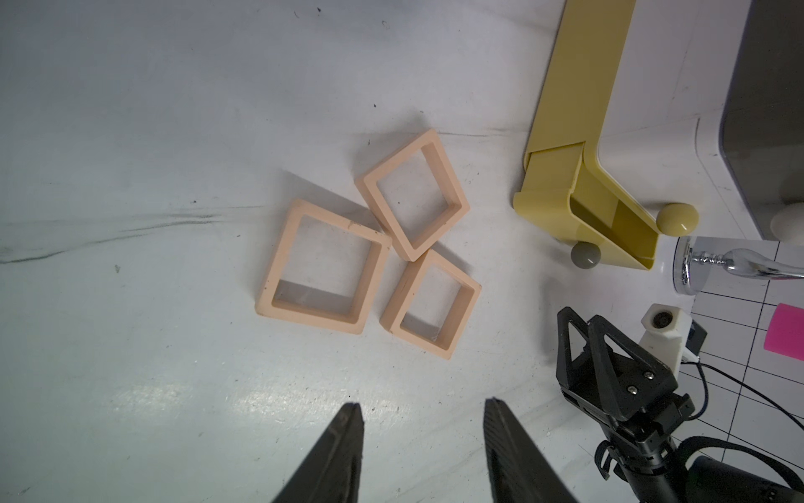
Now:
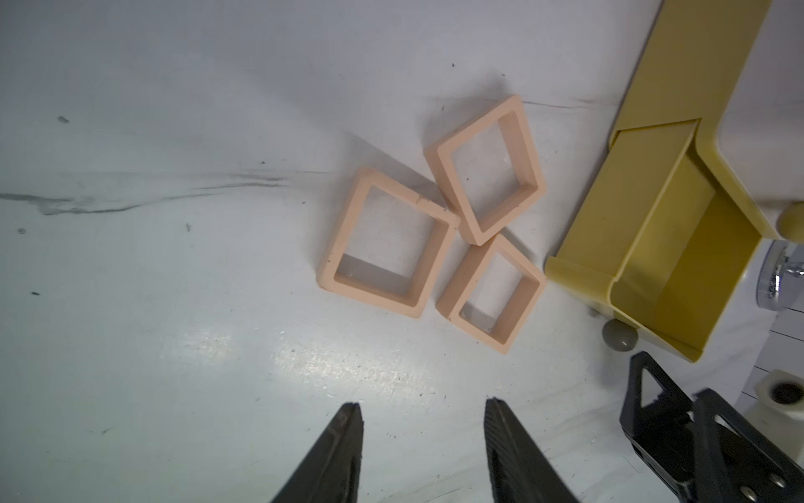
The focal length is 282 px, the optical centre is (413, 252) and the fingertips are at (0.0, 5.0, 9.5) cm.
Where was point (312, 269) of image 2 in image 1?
[251, 298]
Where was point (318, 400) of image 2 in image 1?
[266, 427]
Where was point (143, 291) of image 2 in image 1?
[68, 336]
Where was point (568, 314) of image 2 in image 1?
[508, 315]
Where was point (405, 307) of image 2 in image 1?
[346, 325]
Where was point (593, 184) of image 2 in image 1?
[515, 199]
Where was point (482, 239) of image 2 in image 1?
[415, 255]
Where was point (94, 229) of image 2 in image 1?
[12, 279]
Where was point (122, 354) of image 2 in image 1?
[45, 404]
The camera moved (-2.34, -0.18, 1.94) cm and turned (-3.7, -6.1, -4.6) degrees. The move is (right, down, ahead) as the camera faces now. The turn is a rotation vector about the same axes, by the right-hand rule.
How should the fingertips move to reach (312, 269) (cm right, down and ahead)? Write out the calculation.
Match in image 1: (251, 298)
Lens distortion: small
Without the rotation = (251, 298) rotated by (3.7, 6.1, 4.6) degrees = (287, 266)
Shift in x = 287 - 312 = -25 px
Pixels from centre = 287 - 413 = -126 px
Depth = (focal length * move right - pixels from centre * move ahead) / shift = (282 * (-2.34) - (-126) * 1.94) / (-25) = (-659.88 - (-244.44)) / (-25) = -415.44 / (-25) = 16.6 cm
Right of the camera = (x - centre x) * depth / focal length = (312 - 413) * 16.6 / 282 = -5.9 cm
Down from the camera = (y - centre y) * depth / focal length = (269 - 252) * 16.6 / 282 = 1.0 cm
From the fingertips = (right, down, depth) - fingertips = (-5.9, 1.0, 16.6) - (0.0, 5.0, 9.5) = (-5.9, -4.0, 7.1) cm
If I closed now, would that point be between the fingertips? no
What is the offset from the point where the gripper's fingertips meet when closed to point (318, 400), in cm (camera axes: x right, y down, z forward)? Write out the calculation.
Match in image 1: (266, 427)
Lens distortion: small
Without the rotation = (266, 427) rotated by (3.7, 6.1, 4.6) degrees = (295, 385)
Shift in x = 295 - 318 = -23 px
Pixels from centre = 295 - 413 = -118 px
Depth = (focal length * move right - pixels from centre * move ahead) / shift = (282 * (-2.34) - (-118) * 1.94) / (-23) = (-659.88 - (-228.92)) / (-23) = -430.96 / (-23) = 18.7 cm
Right of the camera: about -6.3 cm
Down from the camera: about 9.2 cm
From the fingertips = (right, down, depth) - fingertips = (-6.3, 9.2, 18.7) - (0.0, 5.0, 9.5) = (-6.3, 4.2, 9.2) cm
If I closed now, would that point be between the fingertips? no
